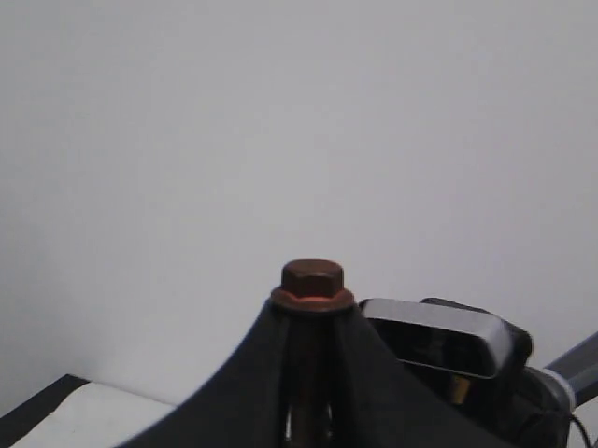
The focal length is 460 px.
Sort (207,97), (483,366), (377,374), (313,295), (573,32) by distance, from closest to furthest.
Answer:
(377,374)
(313,295)
(483,366)
(573,32)
(207,97)

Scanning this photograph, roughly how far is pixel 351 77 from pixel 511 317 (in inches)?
14.40

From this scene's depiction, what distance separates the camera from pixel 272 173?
2.011 feet

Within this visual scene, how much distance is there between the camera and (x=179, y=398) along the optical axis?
28.24 inches

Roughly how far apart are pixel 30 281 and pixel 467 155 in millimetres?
668

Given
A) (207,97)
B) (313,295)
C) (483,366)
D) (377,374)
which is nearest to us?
(377,374)

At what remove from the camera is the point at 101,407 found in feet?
2.336

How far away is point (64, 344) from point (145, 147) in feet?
1.170

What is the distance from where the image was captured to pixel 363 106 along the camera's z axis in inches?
22.41

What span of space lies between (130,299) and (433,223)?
17.90 inches

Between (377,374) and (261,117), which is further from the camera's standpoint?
(261,117)

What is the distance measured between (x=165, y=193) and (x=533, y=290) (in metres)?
0.500

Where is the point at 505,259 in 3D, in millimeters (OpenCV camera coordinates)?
(257, 69, 579)

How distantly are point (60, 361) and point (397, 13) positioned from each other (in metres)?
0.719

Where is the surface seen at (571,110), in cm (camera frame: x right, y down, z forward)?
(30.7, -10.6, 52.7)

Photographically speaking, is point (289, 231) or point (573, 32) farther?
point (289, 231)

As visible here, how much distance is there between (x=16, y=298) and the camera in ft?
2.417

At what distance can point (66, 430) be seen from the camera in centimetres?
66.1

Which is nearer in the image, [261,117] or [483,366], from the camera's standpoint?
[483,366]

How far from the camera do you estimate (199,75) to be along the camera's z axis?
1.961 ft

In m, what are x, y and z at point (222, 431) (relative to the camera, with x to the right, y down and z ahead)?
(-0.010, 0.031, 0.063)

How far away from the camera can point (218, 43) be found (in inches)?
22.88

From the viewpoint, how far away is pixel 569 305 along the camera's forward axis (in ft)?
1.890
